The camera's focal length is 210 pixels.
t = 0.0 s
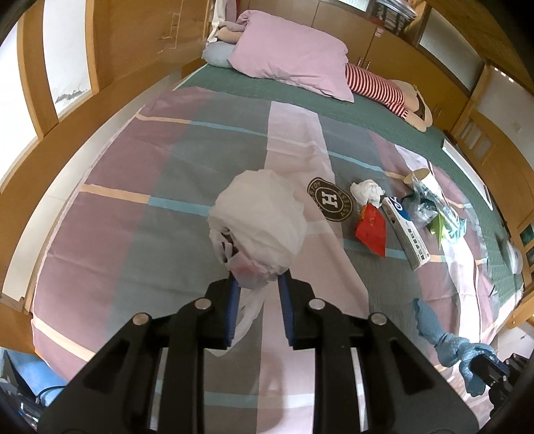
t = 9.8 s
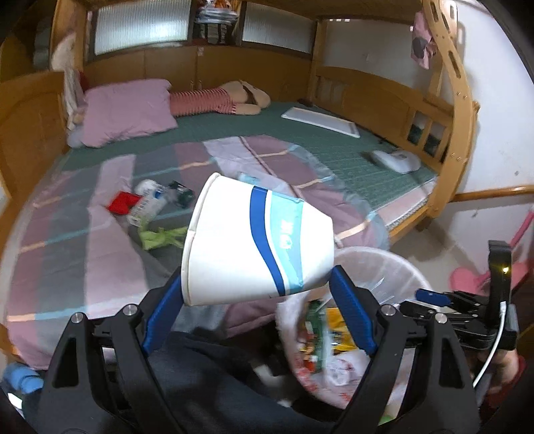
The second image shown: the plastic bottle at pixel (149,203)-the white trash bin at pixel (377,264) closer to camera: the white trash bin
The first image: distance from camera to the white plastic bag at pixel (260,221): 9.6cm
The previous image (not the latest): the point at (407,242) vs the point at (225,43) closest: the point at (407,242)
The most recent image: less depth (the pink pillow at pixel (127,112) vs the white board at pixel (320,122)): the pink pillow
